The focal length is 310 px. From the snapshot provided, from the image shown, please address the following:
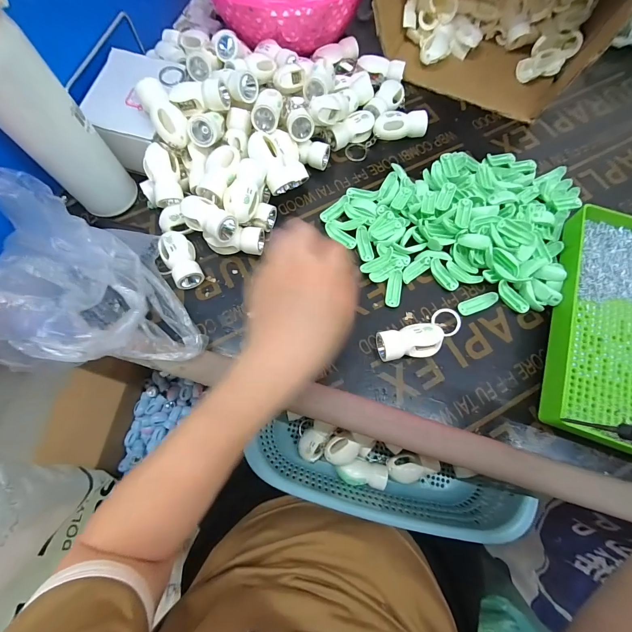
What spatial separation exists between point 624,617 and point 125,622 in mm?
332

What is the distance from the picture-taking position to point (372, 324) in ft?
1.11

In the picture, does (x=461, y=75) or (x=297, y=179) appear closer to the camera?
(x=297, y=179)

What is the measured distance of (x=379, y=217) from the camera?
371 mm

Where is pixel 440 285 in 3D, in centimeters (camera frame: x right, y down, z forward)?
(14.1, -3.4, 35.3)

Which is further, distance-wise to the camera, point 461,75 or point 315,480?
point 461,75

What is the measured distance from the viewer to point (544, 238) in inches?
14.02

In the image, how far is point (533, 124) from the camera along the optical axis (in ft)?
1.40

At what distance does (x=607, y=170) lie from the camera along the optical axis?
403 millimetres

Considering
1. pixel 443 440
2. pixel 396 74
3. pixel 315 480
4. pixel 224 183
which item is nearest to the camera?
pixel 443 440

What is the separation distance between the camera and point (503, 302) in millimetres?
347

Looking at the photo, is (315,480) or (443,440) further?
(315,480)

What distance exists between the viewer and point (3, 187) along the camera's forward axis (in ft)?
0.91

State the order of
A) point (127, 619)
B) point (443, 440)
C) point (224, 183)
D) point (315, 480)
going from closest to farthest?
point (127, 619) < point (443, 440) < point (224, 183) < point (315, 480)

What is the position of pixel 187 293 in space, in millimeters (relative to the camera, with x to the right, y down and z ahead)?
(-143, -25, 347)

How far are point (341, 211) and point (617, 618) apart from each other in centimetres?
41.3

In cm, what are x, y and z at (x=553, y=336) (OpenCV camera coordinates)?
(24.1, 2.1, 31.7)

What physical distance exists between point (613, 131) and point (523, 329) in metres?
0.33

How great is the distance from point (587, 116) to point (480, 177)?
0.681 ft

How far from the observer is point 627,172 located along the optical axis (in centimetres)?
40.5

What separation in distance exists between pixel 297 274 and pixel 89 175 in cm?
27.9

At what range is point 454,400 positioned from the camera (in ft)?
1.03
